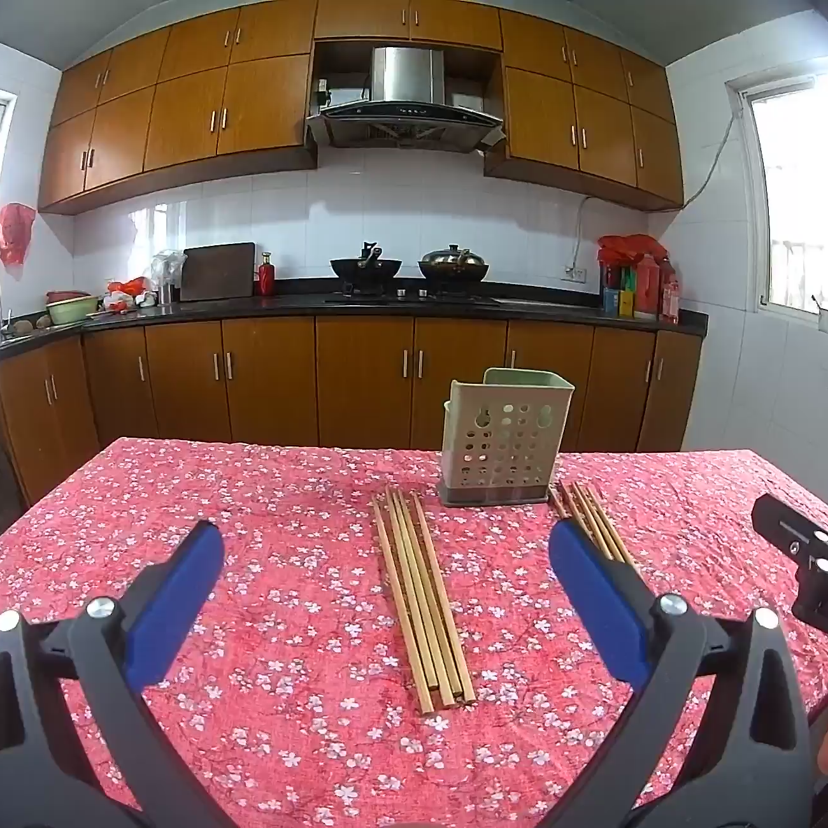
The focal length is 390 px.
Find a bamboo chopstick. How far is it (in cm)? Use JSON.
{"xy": [385, 544], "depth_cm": 35.3}
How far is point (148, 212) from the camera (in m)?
1.72
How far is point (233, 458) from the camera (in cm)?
51.4
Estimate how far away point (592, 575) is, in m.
0.08
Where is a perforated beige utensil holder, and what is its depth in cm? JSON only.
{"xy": [505, 423], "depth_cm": 39.1}
